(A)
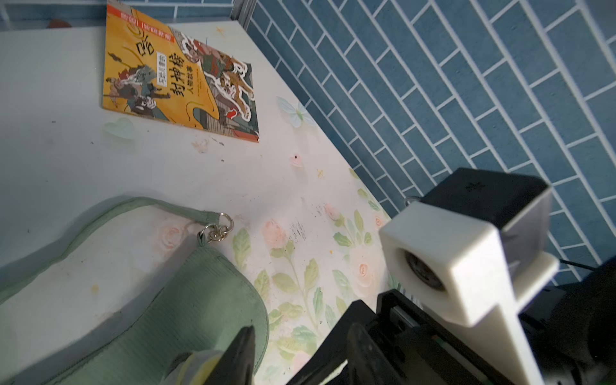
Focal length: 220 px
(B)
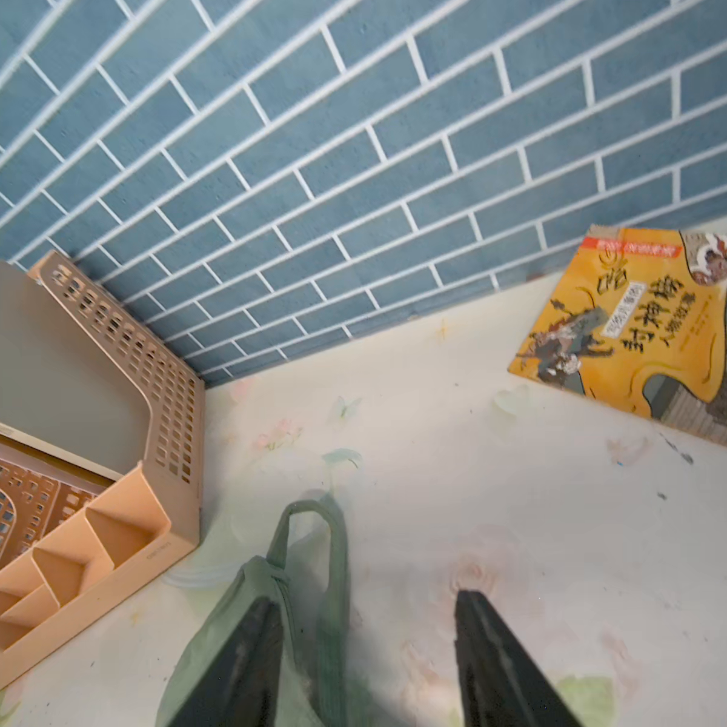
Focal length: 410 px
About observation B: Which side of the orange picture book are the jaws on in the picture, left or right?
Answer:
left
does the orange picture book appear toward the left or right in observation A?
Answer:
left
